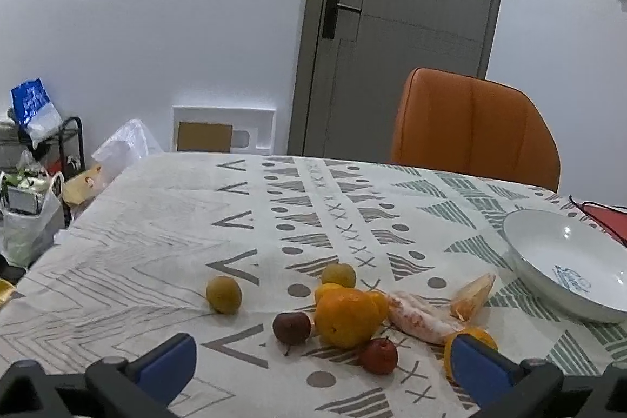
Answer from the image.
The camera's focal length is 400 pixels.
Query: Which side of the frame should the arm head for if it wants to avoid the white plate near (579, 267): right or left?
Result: Left
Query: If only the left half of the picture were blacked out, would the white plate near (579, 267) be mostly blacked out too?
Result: No
